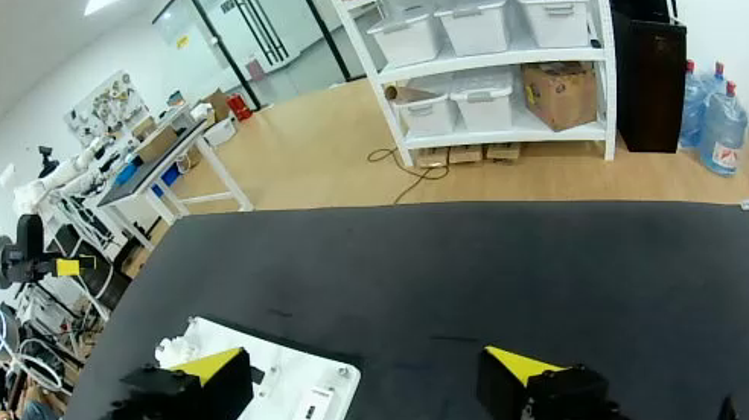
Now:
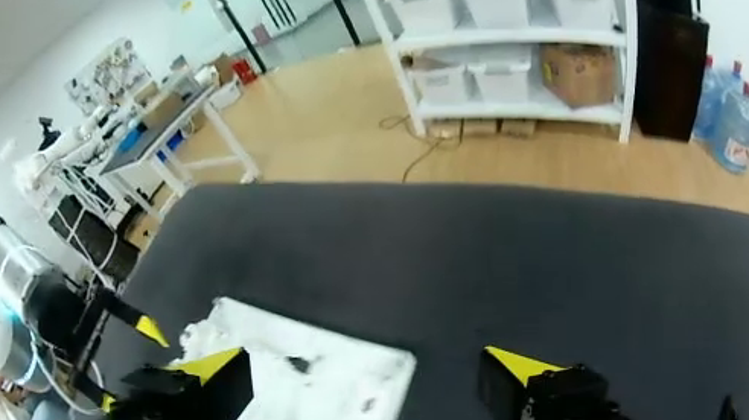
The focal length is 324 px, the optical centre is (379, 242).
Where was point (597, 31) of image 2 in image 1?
[575, 48]
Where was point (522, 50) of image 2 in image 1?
[503, 74]
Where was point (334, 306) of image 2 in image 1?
[292, 321]
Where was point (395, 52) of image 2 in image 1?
[379, 84]
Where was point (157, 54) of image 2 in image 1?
[154, 89]
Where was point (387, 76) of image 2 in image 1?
[374, 110]
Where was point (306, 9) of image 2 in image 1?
[298, 45]
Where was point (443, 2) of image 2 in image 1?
[423, 31]
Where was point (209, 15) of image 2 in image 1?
[204, 51]
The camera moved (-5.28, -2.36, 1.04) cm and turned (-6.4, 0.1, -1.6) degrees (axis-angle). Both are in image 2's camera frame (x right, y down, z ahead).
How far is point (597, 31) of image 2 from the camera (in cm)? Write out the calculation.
In image 1: (575, 48)
Lens distortion: too large to triangulate
Depth by eye ≈ 81.6 cm
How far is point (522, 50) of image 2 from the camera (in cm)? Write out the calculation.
In image 1: (503, 74)
Lens distortion: too large to triangulate
Depth by eye ≈ 118.4 cm
